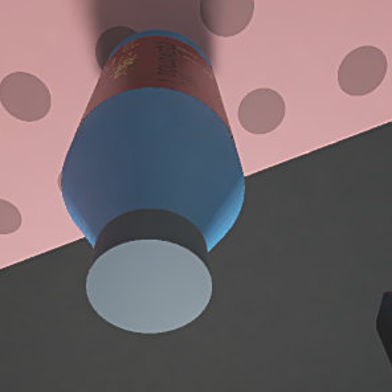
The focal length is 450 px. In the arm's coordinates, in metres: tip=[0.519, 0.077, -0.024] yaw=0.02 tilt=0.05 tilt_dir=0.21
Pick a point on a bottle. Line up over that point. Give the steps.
Bottle: pixel (152, 178)
Where the gripper would land: (159, 253)
Gap right in the picture ≈ -0.002 m
Gap up in the picture ≈ 0.007 m
Picture right, in the arm's axes = (cos(yaw), sin(yaw)) = (cos(0.02), sin(0.02)) = (1.000, 0.020)
Picture up, in the arm's axes = (-sin(yaw), cos(yaw)) = (-0.020, 1.000)
Move = gap right × picture right + gap up × picture up = -0.002 × (1.000, 0.020) + 0.007 × (-0.020, 1.000) = (-0.002, 0.007) m
New position = tip + move = (0.519, 0.077) + (-0.002, 0.007) = (0.517, 0.084) m
Length of the move = √((-0.002)² + 0.007²) = 0.007 m
Already lined up (within 0.02 m)? 0.007 < 0.02, so yes
